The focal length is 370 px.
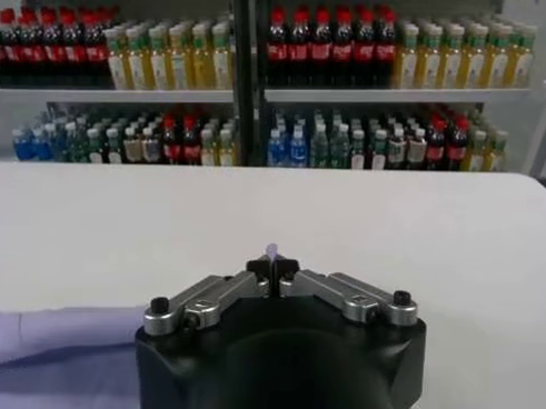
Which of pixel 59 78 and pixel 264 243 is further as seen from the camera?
pixel 59 78

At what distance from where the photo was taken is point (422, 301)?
1.008 feet

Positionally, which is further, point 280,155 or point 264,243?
point 280,155

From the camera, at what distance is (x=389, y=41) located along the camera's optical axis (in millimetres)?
1185

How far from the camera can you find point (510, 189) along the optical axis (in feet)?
1.536

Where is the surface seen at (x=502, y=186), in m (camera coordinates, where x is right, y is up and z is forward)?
(0.303, 0.024, 0.477)

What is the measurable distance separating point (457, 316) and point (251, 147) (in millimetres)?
1063

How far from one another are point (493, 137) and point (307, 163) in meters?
0.668

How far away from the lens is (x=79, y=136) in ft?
4.573

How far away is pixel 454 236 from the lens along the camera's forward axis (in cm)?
38.5

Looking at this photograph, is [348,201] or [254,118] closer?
[348,201]

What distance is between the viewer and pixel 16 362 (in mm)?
263

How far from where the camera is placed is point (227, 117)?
4.935ft

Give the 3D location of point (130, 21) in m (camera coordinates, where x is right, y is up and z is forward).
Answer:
(-0.511, 0.657, 1.338)

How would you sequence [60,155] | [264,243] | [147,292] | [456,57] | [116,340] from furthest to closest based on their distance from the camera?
1. [60,155]
2. [456,57]
3. [264,243]
4. [147,292]
5. [116,340]

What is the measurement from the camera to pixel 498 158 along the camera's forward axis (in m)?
1.307

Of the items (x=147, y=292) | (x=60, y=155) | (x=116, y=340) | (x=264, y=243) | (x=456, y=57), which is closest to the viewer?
(x=116, y=340)

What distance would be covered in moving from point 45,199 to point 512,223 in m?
0.563

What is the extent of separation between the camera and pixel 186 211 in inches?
17.31

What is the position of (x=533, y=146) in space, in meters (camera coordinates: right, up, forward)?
(0.809, 0.181, 1.119)

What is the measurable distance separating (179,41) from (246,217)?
1.016 metres

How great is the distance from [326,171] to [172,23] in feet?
3.520

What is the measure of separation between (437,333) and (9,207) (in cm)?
49.6
